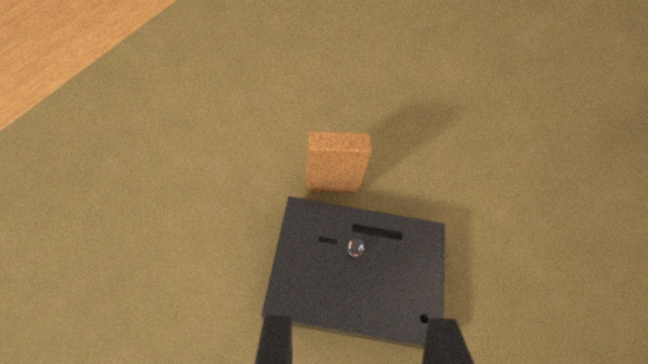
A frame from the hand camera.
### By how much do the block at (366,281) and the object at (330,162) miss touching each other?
approximately 16 mm

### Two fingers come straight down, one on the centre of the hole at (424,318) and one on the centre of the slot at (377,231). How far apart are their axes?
approximately 67 mm

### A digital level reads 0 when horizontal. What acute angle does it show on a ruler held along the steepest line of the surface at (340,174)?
approximately 90°

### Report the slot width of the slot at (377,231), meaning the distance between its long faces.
approximately 7 mm

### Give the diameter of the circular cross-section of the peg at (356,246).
approximately 11 mm

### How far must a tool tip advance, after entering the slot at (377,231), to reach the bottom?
approximately 7 mm

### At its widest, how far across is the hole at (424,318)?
approximately 6 mm

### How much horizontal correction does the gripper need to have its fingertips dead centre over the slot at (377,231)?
approximately 101 mm

